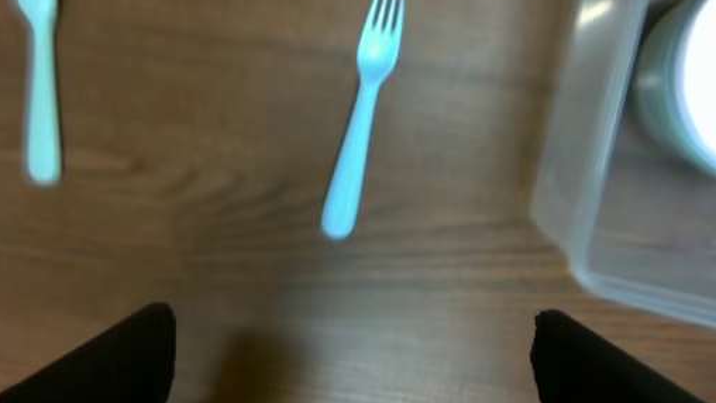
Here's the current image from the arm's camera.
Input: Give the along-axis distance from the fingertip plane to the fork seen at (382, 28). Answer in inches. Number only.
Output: 9
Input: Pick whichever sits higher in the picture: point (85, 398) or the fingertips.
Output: The fingertips
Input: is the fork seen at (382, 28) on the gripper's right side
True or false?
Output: True
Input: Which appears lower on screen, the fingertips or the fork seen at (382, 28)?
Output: The fingertips
